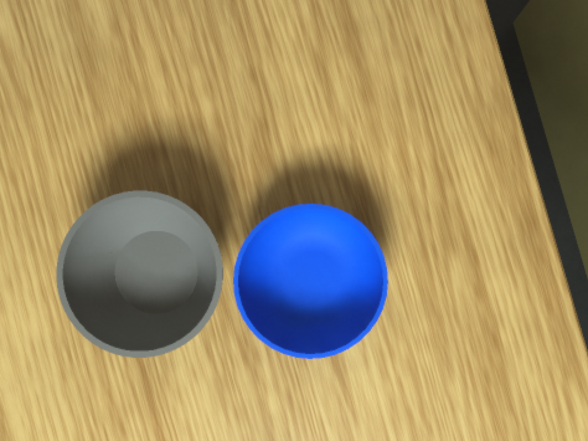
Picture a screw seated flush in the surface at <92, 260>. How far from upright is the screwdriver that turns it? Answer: 54°
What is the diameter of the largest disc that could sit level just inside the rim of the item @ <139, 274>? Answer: 95 mm
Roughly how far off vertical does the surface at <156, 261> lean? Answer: 90°
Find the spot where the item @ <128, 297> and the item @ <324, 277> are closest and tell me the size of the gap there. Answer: 7 mm
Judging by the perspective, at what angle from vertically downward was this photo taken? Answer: 6°
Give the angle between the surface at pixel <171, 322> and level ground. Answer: 50°
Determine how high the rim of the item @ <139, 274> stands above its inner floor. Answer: 32 mm
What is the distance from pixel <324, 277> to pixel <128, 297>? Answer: 132 mm
